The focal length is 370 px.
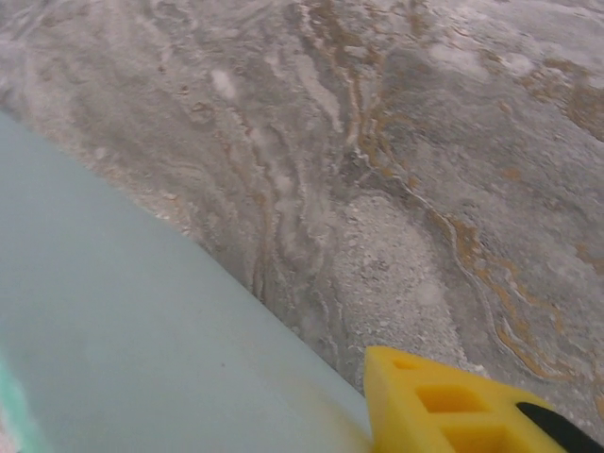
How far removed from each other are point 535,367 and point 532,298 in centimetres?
3.0

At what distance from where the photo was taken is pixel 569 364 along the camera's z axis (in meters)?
0.159

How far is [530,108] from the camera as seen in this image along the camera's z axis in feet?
0.633

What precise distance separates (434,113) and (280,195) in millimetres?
101

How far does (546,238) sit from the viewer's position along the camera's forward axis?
6.87 inches

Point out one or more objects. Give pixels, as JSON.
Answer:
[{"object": "pale box wall", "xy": [114, 331]}]

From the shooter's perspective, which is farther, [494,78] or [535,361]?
[494,78]

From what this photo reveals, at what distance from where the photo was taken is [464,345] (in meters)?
0.173

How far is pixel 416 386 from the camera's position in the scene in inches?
2.77

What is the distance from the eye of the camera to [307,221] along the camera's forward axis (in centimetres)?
21.7

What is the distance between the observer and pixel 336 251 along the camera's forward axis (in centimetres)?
20.6

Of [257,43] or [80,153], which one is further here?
[80,153]

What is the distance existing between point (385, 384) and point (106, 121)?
1.008 feet

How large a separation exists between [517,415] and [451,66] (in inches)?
8.06

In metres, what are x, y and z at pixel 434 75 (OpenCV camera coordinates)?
(0.077, -0.089, 0.216)

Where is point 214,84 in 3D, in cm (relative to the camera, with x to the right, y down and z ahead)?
(-6.5, -10.5, 26.9)

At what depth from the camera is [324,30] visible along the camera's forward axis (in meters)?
0.250

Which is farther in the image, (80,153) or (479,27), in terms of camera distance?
(80,153)
